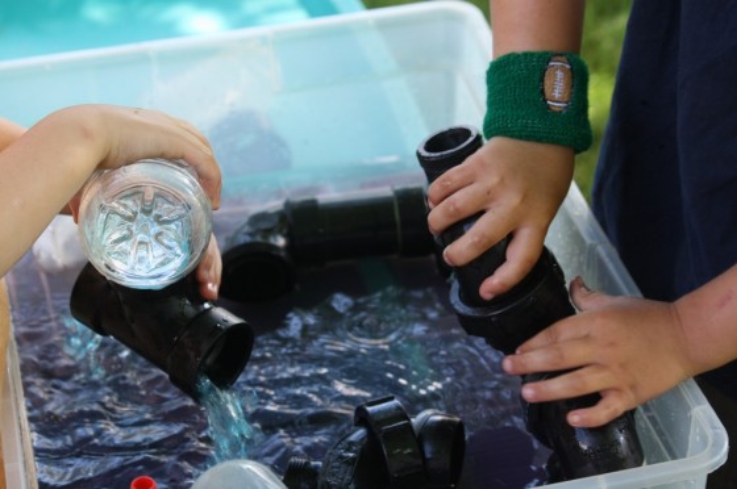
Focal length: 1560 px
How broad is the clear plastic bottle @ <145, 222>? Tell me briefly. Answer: roughly 65 millimeters
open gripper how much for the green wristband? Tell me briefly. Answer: Around 57 millimeters, I'd say.
